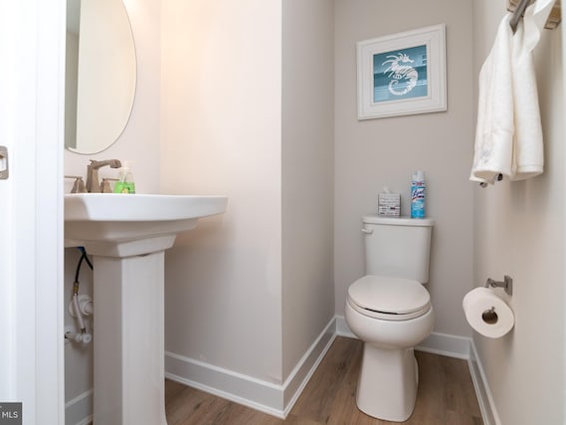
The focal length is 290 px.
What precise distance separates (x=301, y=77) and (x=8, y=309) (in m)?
1.34

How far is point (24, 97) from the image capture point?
48 centimetres

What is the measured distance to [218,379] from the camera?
1311mm

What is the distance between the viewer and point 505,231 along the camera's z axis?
96 centimetres

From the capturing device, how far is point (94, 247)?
2.84 feet

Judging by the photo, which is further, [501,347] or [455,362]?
[455,362]

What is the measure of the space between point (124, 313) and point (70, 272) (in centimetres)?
38

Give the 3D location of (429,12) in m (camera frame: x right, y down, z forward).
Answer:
(0.83, -1.14, 1.70)

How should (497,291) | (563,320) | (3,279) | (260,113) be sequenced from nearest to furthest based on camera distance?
(3,279)
(563,320)
(497,291)
(260,113)

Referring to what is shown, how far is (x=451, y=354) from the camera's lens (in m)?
1.67

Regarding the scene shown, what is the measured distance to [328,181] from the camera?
1.82 m

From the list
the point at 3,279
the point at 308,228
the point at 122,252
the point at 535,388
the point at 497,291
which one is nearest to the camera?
the point at 3,279

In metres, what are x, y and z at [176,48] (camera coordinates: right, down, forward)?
(-0.53, -0.81, 1.42)

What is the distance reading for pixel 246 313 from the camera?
4.11 ft

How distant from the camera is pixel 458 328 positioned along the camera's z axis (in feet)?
5.48

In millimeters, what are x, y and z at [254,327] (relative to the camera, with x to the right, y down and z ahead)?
(-125, 492, 1237)

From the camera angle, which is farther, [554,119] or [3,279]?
[554,119]

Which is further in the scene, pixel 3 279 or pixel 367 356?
pixel 367 356

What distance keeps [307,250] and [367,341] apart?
49 centimetres

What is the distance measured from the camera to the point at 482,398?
4.06 feet

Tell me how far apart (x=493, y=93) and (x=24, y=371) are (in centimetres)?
108

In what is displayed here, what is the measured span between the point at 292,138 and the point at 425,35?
1.10 m

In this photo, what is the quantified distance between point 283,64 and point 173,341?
54.6 inches
